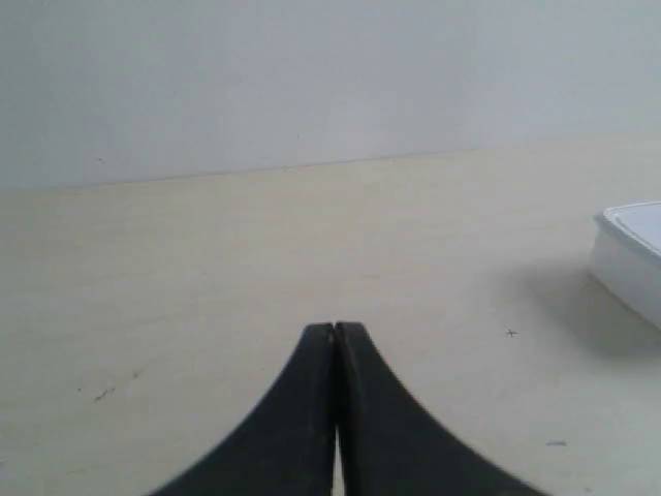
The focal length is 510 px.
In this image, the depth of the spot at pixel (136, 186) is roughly 65.0 centimetres.
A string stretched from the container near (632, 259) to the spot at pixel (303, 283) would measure 29.6 centimetres.
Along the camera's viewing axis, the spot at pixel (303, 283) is 47.8 centimetres out.
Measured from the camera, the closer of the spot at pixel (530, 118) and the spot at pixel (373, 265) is the spot at pixel (373, 265).
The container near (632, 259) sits 45.7 centimetres from the camera.
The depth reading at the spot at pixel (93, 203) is 60.7 centimetres.
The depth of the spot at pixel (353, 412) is 8.0 centimetres.
